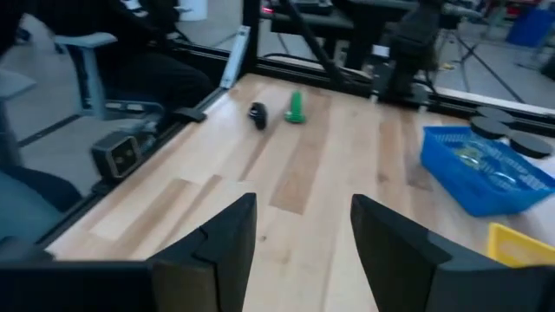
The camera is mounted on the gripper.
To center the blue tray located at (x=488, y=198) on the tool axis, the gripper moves 0.248 m to the right and 0.110 m down.
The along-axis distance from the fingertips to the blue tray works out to 0.209 m.
